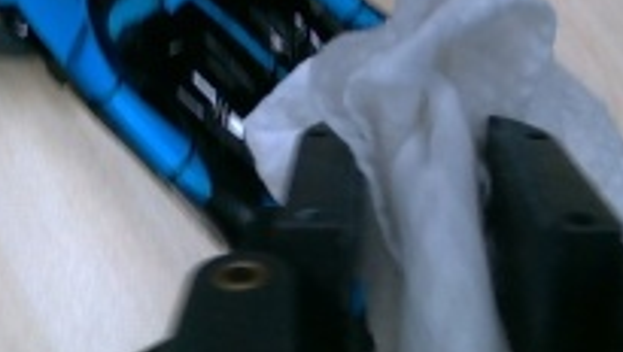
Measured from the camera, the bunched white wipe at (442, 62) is 9.3cm away.
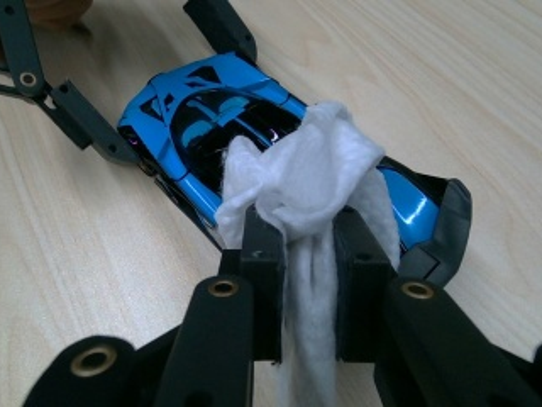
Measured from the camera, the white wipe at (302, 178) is 9.0cm away.
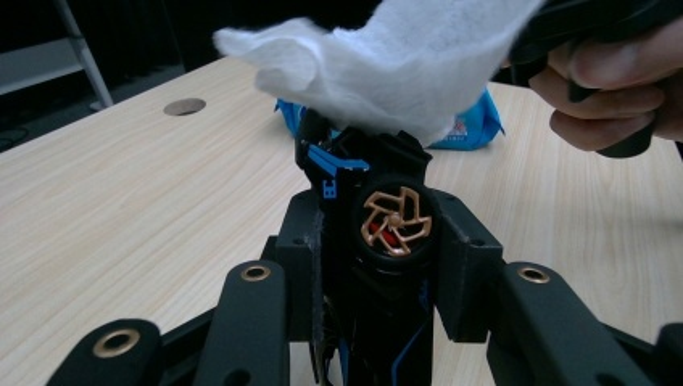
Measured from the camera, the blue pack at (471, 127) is 33.1cm away.
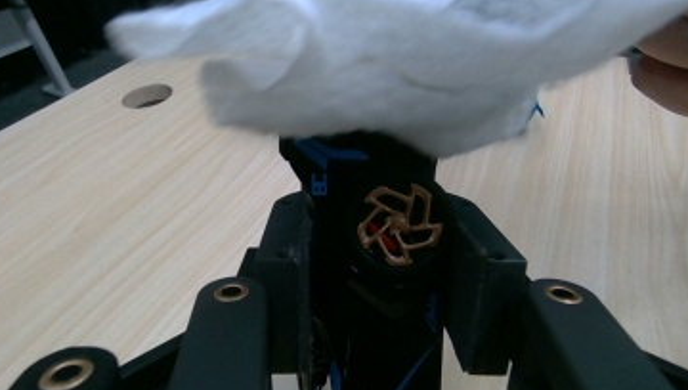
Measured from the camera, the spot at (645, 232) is 25.5cm away.
